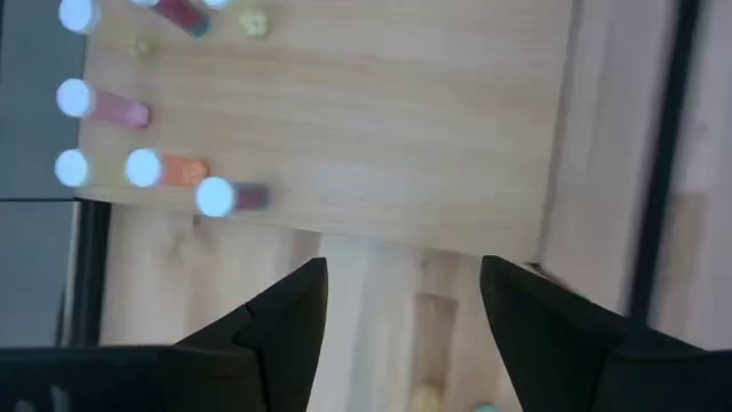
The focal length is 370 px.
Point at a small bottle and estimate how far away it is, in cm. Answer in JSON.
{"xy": [153, 169], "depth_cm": 25.1}
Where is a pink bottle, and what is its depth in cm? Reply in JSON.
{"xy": [85, 102], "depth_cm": 25.8}
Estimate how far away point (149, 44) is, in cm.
31.6
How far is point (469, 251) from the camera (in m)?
0.278
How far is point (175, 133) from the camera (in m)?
0.317
